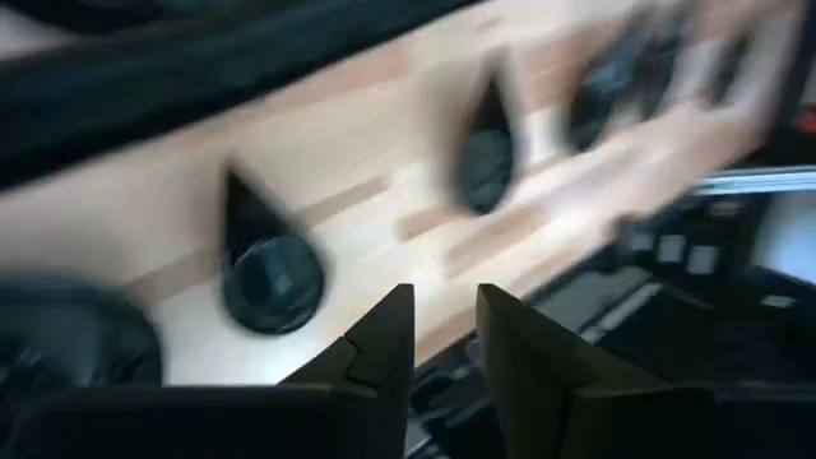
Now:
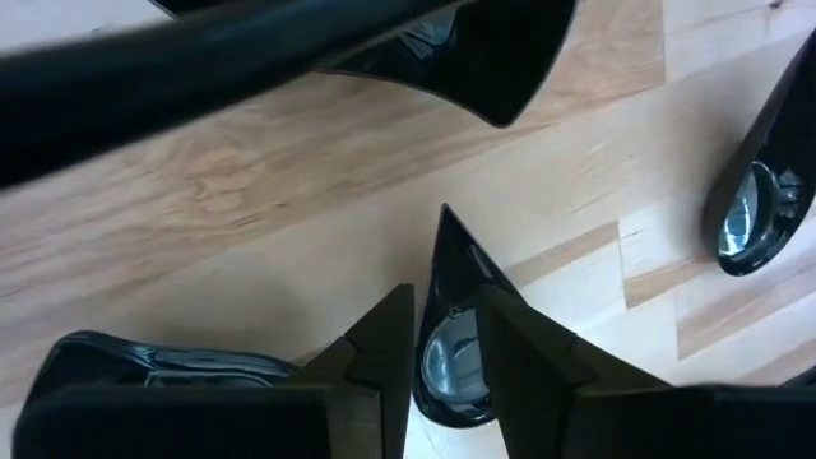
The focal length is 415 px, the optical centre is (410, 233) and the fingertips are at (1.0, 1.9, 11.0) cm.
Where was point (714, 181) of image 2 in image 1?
[459, 146]
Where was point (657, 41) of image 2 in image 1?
[403, 44]
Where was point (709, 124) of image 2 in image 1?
[449, 104]
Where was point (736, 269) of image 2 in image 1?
[485, 208]
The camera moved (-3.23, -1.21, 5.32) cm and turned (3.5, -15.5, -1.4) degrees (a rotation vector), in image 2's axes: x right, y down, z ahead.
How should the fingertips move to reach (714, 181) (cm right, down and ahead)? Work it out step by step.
In image 1: (459, 146)
Lens distortion: small
Without the rotation = (459, 146) rotated by (-3.5, 15.5, 1.4) degrees = (580, 170)
Shift in x = 580 − 714 = -134 px
Pixels from centre = 580 − 410 = 170 px
Depth = (focal length × move right − pixels from centre × move ahead) / shift = (415 × (-3.23) − 170 × 5.32) / (-134) = (-1340.45 − 904.4) / (-134) = -2244.85 / (-134) = 16.8 cm
Right of the camera ≈ 12.5 cm
Down from the camera ≈ -2.1 cm
From the fingertips = (right, down, depth) − fingertips = (12.5, -2.1, 16.8) − (1.0, 1.9, 11.0) = (11.5, -4.0, 5.8) cm
If I closed now, would that point be between the fingertips? no
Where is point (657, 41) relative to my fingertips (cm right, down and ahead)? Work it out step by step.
In image 1: (403, 44)
Lens distortion: small
Without the rotation = (403, 44) rotated by (-3.5, 15.5, 1.4) degrees = (521, 69)
Shift in x = 521 − 657 = -136 px
Pixels from centre = 521 − 410 = 111 px
Depth = (focal length × move right − pixels from centre × move ahead) / shift = (415 × (-3.23) − 111 × 5.32) / (-136) = (-1340.45 − 590.52) / (-136) = -1930.97 / (-136) = 14.2 cm
Right of the camera ≈ 8.6 cm
Down from the camera ≈ -6.7 cm
From the fingertips = (right, down, depth) − fingertips = (8.6, -6.7, 14.2) − (1.0, 1.9, 11.0) = (7.6, -8.6, 3.2) cm
If I closed now, would that point be between the fingertips? no
